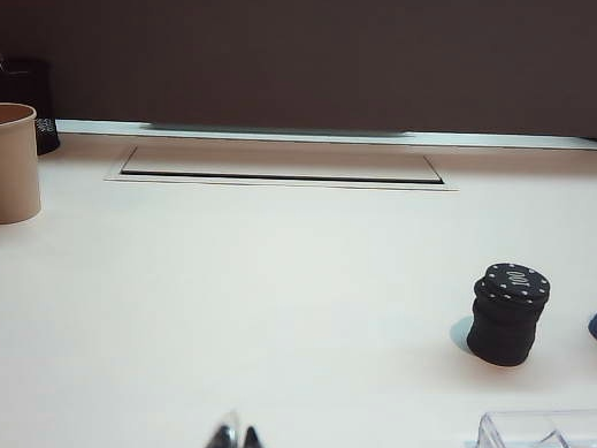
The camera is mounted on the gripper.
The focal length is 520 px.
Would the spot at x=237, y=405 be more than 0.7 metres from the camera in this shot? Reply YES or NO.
NO
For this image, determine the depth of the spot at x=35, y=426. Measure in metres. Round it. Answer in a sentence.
The spot at x=35, y=426 lies at roughly 0.27 metres from the camera.
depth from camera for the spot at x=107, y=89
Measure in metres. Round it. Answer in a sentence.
The camera sees the spot at x=107, y=89 at a depth of 0.65 metres.
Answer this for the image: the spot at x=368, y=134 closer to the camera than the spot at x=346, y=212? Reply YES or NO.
NO
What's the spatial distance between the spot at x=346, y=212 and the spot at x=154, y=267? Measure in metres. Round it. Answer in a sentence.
Going straight from the spot at x=346, y=212 to the spot at x=154, y=267 covers 0.20 metres.
